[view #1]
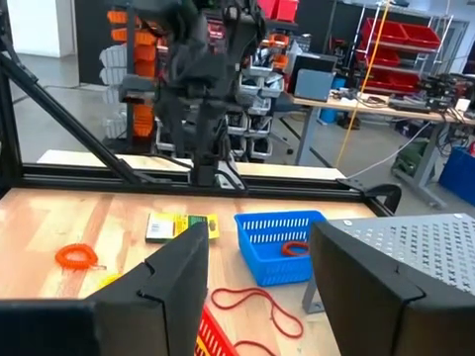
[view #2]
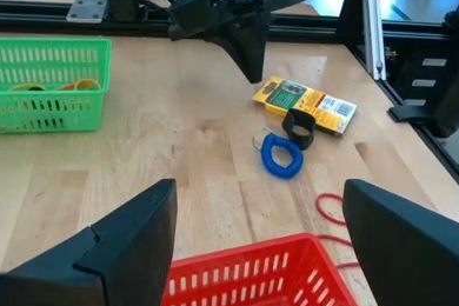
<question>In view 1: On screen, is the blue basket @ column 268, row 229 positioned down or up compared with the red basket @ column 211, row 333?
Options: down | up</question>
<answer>up</answer>
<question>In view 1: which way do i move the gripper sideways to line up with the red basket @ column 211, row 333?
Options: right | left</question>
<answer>left</answer>
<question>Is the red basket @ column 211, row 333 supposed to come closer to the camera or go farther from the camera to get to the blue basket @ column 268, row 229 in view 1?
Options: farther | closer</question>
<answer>farther</answer>
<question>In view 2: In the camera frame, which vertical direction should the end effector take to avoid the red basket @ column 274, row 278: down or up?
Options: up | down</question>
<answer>up</answer>
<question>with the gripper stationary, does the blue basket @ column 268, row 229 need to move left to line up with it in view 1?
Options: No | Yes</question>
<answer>Yes</answer>
